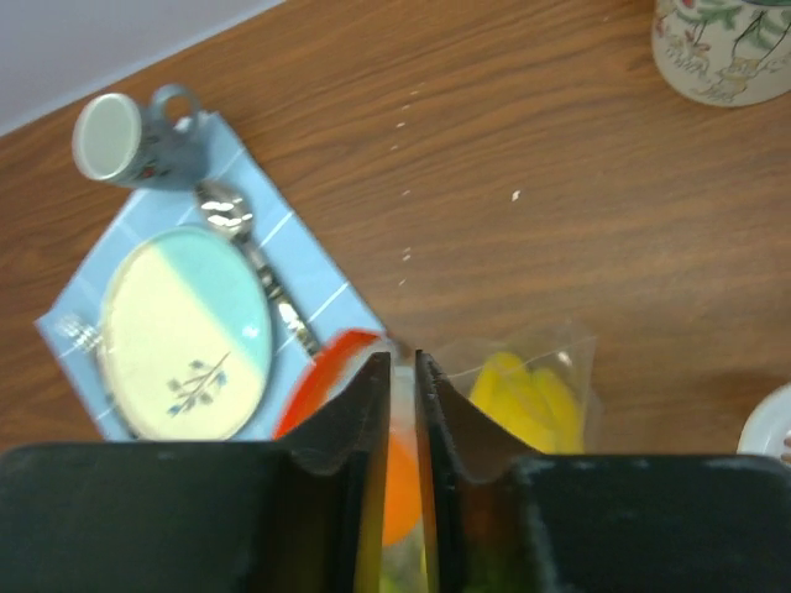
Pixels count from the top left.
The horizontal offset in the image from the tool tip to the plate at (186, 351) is 20 cm to the left.
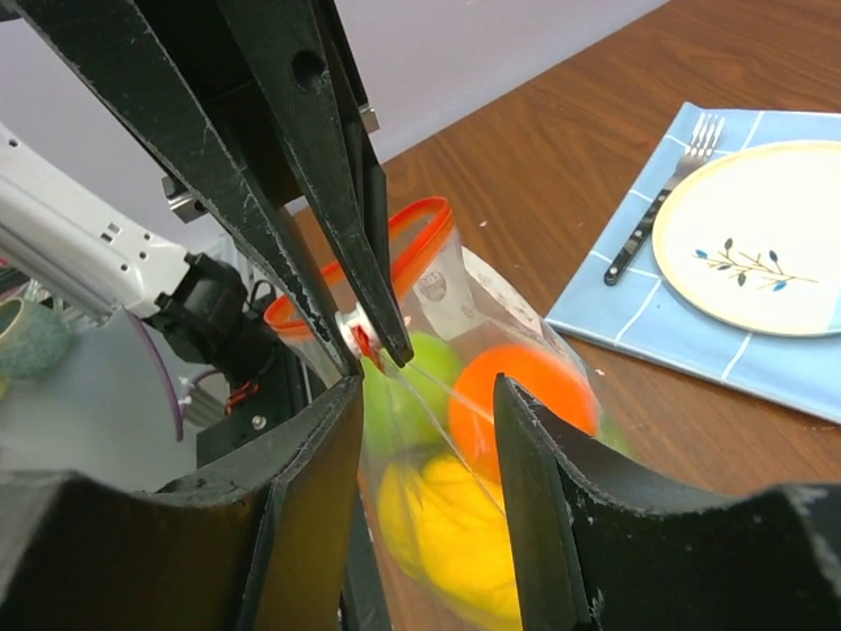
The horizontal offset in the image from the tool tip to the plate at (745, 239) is 26 cm to the right.
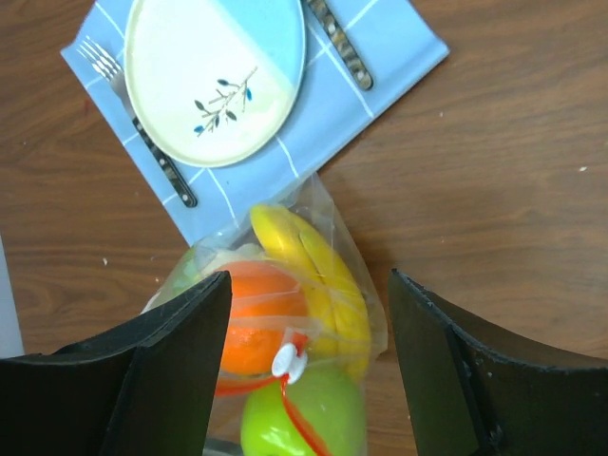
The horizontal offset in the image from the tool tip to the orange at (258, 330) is 3 cm to the left.
